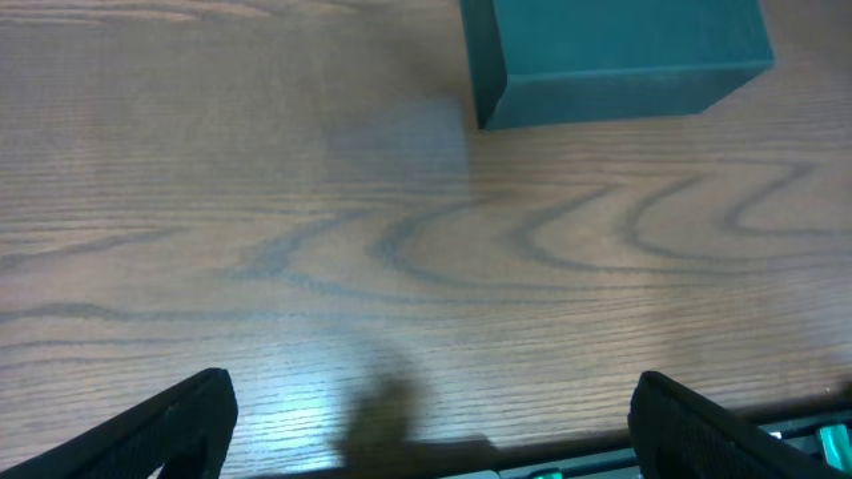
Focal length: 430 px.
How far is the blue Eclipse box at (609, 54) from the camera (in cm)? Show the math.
True size ≈ 21.7 cm
Edge pixels: (470, 65), (768, 42)
Size in the image = sqrt((768 - 470)^2 + (65 - 42)^2) = 299 px
Depth = focal length * true size / size in the image = 430 * 21.7 / 299 = 31.2 cm
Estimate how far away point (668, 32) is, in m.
0.302
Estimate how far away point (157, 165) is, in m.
0.344
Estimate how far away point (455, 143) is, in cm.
36.9
